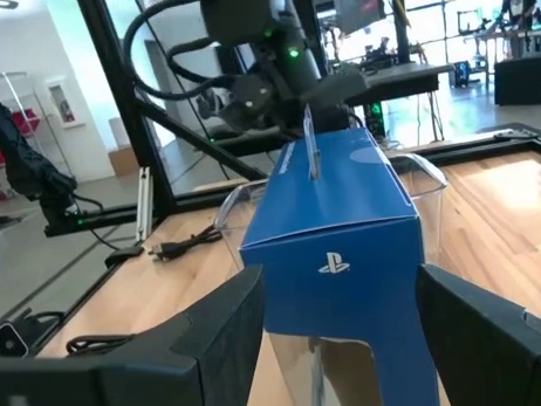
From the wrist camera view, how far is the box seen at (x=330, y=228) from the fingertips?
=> It's 1.0 in.
